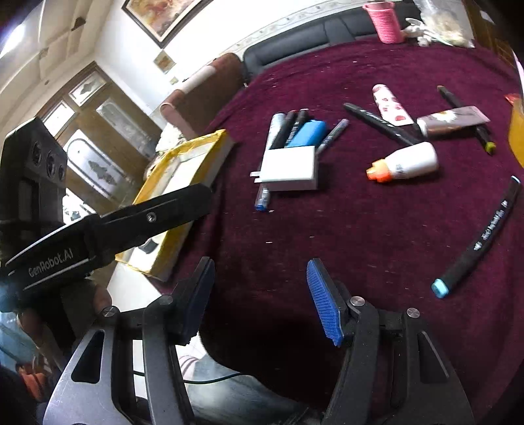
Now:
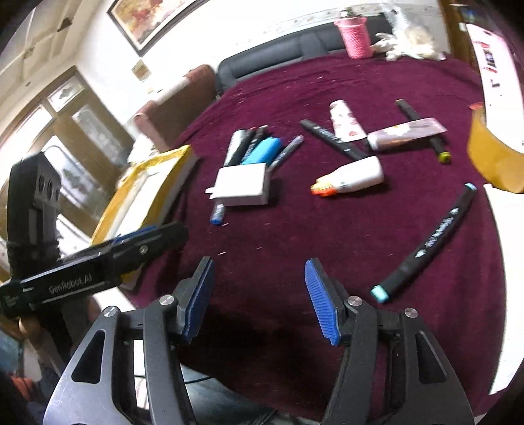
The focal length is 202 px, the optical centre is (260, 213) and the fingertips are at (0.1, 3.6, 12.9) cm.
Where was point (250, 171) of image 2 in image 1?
[298, 153]
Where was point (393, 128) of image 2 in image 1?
[440, 115]
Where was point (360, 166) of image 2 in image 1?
[415, 151]
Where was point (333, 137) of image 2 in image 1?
[382, 121]
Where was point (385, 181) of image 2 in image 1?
[438, 169]
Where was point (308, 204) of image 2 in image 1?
[362, 190]
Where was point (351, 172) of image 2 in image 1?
[405, 157]
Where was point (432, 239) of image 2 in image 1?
[487, 231]
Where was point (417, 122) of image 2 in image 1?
[461, 109]
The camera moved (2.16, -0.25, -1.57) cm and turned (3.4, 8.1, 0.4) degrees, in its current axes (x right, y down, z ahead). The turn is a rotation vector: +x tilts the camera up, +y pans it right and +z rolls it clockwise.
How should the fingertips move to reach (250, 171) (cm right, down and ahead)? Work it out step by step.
In image 1: (298, 153)
Lens distortion: too large to triangulate
Depth ≈ 22.6 cm
Right of the camera = (x - centre x) · depth / focal length = (250 - 260) · 22.6 / 202 = -1.1 cm
Down from the camera = (y - centre y) · depth / focal length = (171 - 213) · 22.6 / 202 = -4.7 cm
From the fingertips = (right, down, depth) - fingertips = (-1.1, -4.7, 22.6) - (0.1, 3.6, 12.9) = (-1.2, -8.3, 9.7) cm
Would closing now pinch that exact spot? no
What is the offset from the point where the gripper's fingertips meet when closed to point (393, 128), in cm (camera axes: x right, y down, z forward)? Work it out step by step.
In image 1: (440, 115)
Lens distortion: too large to triangulate
Depth ≈ 17.9 cm
Right of the camera ≈ 15.3 cm
Down from the camera ≈ -9.7 cm
From the fingertips = (right, down, depth) - fingertips = (15.3, -9.7, 17.9) - (0.1, 3.6, 12.9) = (15.2, -13.3, 5.0) cm
Would closing now pinch that exact spot? no
